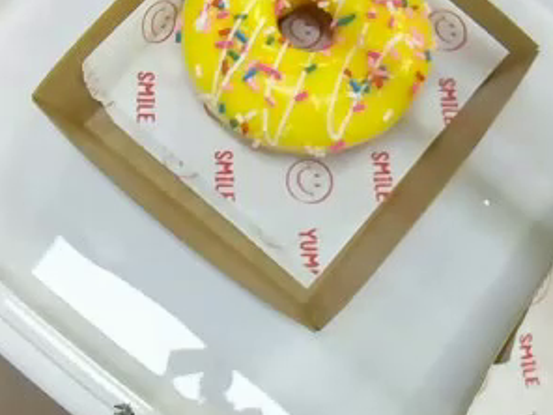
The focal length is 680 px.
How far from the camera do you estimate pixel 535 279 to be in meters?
0.255

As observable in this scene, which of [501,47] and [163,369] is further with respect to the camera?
[501,47]

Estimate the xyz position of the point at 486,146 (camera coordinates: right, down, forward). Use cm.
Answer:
(8.5, -2.5, 26.6)

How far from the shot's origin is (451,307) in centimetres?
25.0

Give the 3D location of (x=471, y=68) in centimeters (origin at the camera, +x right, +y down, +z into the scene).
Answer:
(7.9, -5.8, 26.7)

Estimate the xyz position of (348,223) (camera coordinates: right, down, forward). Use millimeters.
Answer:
(27, 6, 254)

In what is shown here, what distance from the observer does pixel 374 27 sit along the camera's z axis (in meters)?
0.237

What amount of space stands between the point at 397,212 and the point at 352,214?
0.019 metres

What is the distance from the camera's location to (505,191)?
262 millimetres

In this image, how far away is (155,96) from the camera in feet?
0.847

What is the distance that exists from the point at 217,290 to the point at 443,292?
0.085 metres

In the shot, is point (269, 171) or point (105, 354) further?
point (269, 171)

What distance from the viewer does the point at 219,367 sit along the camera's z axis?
0.780 feet

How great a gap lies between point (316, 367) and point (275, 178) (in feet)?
0.235

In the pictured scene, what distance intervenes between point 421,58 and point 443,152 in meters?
0.036

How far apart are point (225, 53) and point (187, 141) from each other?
0.040 meters

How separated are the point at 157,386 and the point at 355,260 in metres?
0.084

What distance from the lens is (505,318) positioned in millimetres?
251

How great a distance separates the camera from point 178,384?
234mm

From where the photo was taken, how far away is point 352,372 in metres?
0.241
